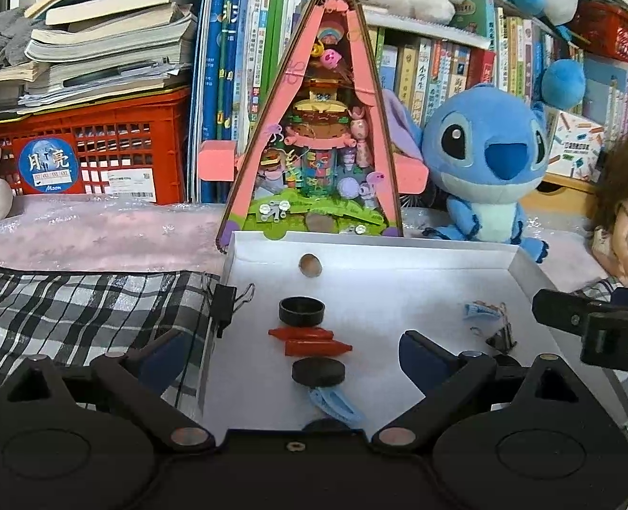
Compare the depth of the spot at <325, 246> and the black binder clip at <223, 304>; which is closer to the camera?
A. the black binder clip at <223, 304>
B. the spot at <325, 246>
A
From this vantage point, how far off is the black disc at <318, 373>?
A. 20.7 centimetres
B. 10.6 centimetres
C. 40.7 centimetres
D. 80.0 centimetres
A
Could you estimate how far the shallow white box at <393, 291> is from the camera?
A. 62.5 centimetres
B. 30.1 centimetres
B
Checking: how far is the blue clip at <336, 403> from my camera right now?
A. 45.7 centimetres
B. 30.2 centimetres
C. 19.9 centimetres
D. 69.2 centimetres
C
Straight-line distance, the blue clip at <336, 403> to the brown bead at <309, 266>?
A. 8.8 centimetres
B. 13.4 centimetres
B
